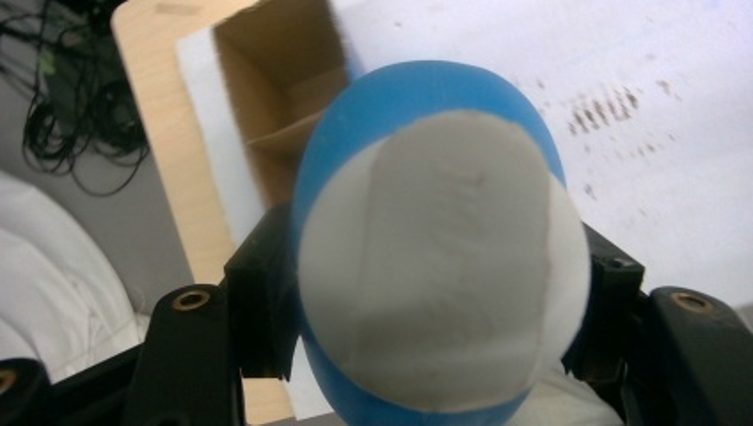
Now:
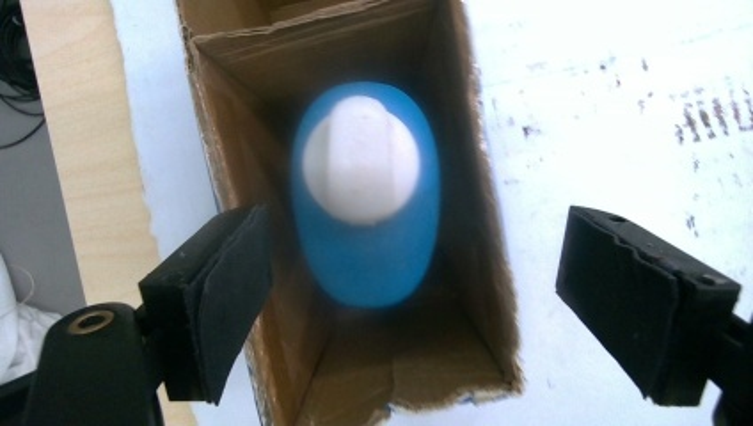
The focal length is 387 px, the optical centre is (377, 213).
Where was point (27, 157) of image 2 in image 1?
[128, 200]
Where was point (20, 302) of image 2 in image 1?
[137, 312]
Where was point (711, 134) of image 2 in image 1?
[595, 125]
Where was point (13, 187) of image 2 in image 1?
[121, 224]
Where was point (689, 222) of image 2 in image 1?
[588, 190]
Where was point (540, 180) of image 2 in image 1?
hidden
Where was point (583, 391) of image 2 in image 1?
hidden
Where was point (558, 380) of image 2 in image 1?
hidden
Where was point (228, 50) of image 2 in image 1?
[261, 143]
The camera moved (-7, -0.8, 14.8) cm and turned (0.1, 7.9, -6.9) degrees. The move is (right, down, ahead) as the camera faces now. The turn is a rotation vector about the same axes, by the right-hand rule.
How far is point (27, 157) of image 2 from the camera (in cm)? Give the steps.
In image 1: (128, 200)
Lens distortion: small
Without the rotation = (128, 200) rotated by (-0.1, -7.9, 6.9) degrees = (49, 163)
Parallax in x = 49 − 27 = 22 px
Pixels from centre = 49 − 377 = -328 px
Depth = (focal length × move right − pixels from centre × move ahead) ÷ parallax = (387 × (-7) − (-328) × 14.8) ÷ 22 = (-2709 − (-4854.4)) ÷ 22 = 2145.4 ÷ 22 = 97.5 cm
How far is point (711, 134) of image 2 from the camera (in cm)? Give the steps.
In image 1: (595, 125)
Lens distortion: small
Without the rotation = (595, 125) rotated by (-0.1, -7.9, 6.9) degrees = (538, 153)
Parallax in x = 538 − 711 = -173 px
Pixels from centre = 538 − 377 = 161 px
Depth = (focal length × move right − pixels from centre × move ahead) ÷ parallax = (387 × (-7) − 161 × 14.8) ÷ (-173) = (-2709 − 2382.8) ÷ (-173) = -5091.8 ÷ (-173) = 29.4 cm
